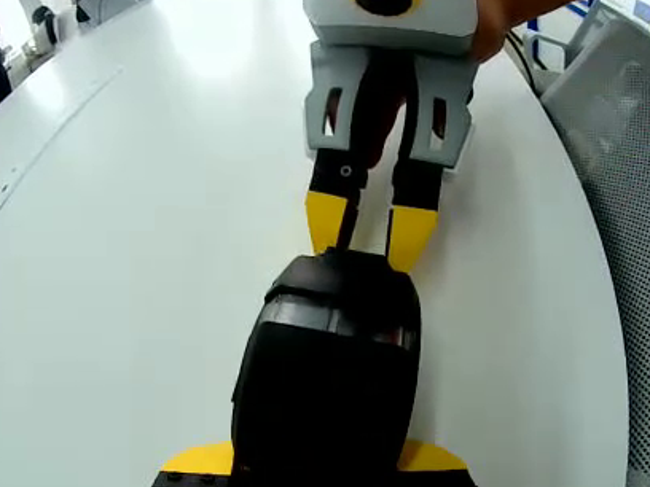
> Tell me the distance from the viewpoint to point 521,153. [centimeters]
It's roughly 25.1 cm from the lens.
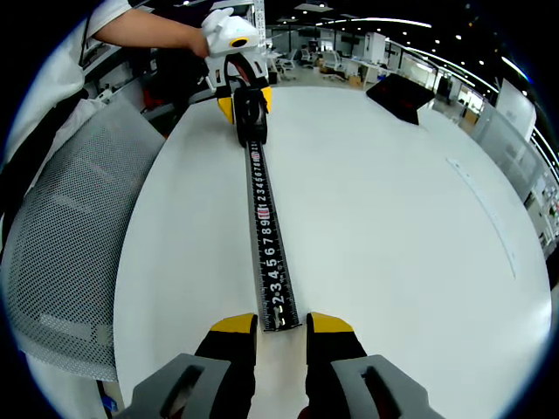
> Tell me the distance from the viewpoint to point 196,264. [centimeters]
It's roughly 15.1 cm from the lens.
